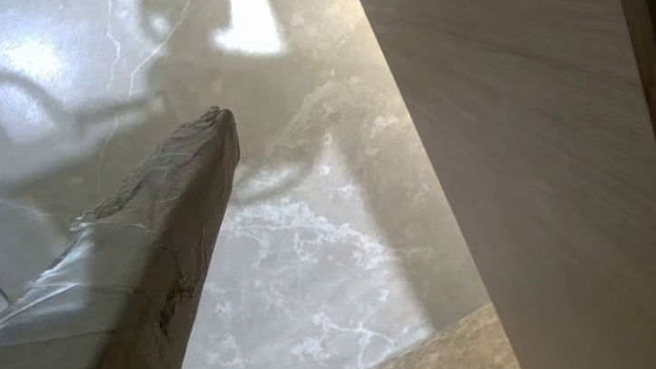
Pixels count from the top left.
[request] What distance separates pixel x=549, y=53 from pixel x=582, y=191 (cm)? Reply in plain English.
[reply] 4.7 cm
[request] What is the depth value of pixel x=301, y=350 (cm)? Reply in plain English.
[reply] About 68.1 cm from the camera.
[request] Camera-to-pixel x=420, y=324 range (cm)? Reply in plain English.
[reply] Close to 69.0 cm.
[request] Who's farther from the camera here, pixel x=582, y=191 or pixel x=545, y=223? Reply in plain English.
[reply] Pixel x=545, y=223 is the farther one.
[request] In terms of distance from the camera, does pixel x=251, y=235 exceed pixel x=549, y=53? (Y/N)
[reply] Y
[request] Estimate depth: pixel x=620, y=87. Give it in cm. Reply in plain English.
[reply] The depth is 12.1 cm.
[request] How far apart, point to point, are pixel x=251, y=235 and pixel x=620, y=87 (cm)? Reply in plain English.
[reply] It's about 53.3 cm.
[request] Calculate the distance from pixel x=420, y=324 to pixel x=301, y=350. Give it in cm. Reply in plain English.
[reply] Close to 14.1 cm.
